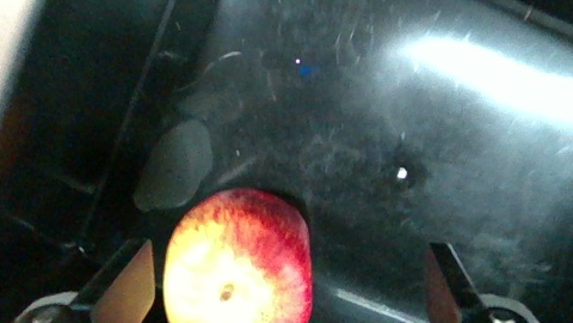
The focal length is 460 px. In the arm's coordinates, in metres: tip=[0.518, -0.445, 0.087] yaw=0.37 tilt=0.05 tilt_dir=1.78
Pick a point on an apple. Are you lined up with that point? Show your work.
Apple: at (239, 274)
Going straight down, the gripper lands at: (293, 234)
Offset right in the image ≈ -0.021 m
Offset up in the image ≈ -0.010 m
Image right, in the arm's axes = (cos(yaw), sin(yaw)) = (cos(0.37), sin(0.37)) = (0.932, 0.362)
Image up, in the arm's axes = (-sin(yaw), cos(yaw)) = (-0.362, 0.932)
Move = offset right · image right + offset up · image up = -0.021 · (0.932, 0.362) + (-0.010) · (-0.362, 0.932) = (-0.016, -0.017) m
New position = tip + move = (0.518, -0.445) + (-0.016, -0.017) = (0.502, -0.462) m
Length of the move = √((-0.016)² + (-0.017)²) = 0.023 m
Lined up (within 0.02 m)? 0.023 ≥ 0.02, so no
